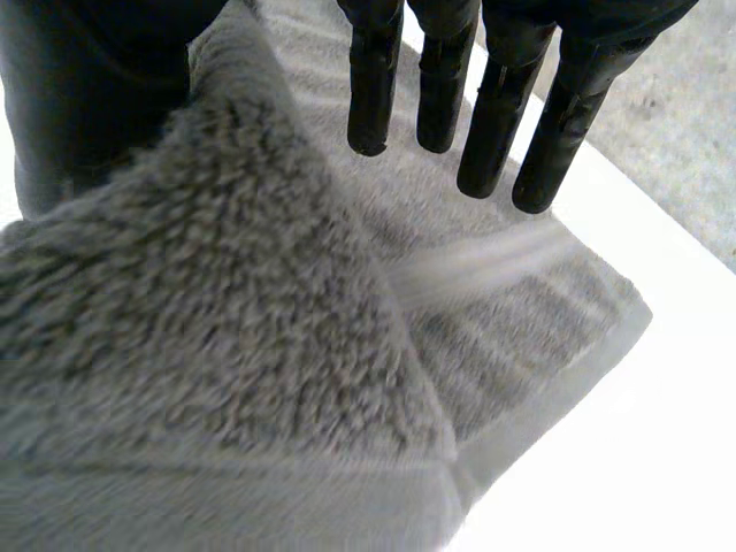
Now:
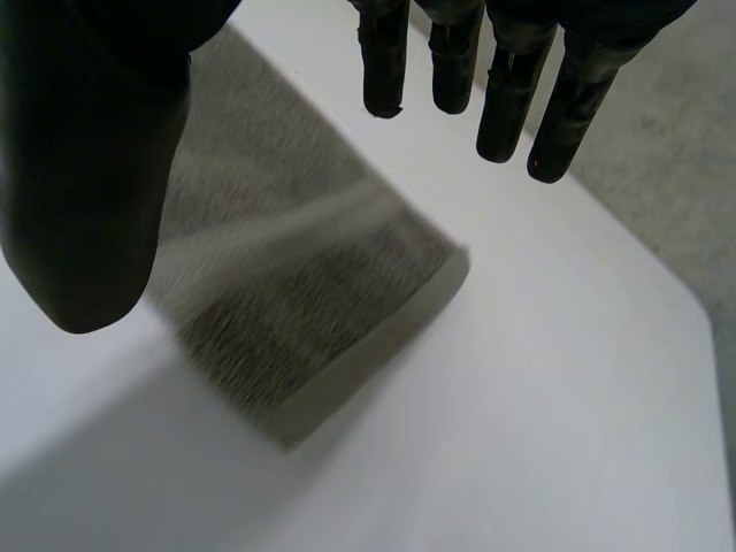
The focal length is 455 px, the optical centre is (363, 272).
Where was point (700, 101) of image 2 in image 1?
out of view
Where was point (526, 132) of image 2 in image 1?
[661, 207]
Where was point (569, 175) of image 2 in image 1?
[718, 258]
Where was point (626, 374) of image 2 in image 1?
out of view
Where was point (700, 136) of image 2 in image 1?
out of view
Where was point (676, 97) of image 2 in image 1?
out of view
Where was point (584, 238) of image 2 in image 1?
out of view
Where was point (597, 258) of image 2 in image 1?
out of view
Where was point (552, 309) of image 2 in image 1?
out of view
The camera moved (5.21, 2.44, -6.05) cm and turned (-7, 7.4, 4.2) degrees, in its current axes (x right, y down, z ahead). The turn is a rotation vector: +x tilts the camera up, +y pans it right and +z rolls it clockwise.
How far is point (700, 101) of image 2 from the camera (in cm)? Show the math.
In image 1: out of view, so can't triangulate
Depth by eye ~ 51.6 cm
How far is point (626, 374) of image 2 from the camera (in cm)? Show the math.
In image 1: out of view, so can't triangulate
Depth by eye ~ 40.7 cm
